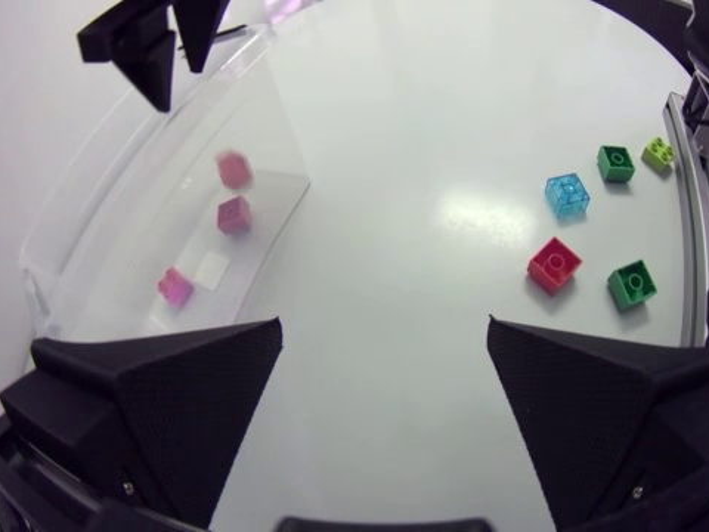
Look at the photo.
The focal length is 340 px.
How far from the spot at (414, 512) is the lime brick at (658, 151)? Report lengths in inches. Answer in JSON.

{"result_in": 16.1}

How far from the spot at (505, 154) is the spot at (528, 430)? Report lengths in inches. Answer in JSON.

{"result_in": 11.6}

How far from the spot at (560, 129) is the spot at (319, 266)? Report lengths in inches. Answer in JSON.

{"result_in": 11.8}

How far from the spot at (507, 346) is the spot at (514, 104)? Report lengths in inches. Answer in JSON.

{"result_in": 13.7}

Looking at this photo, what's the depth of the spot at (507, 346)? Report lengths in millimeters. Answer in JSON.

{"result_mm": 99}

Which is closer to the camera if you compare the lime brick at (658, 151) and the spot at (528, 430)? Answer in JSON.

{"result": "spot at (528, 430)"}

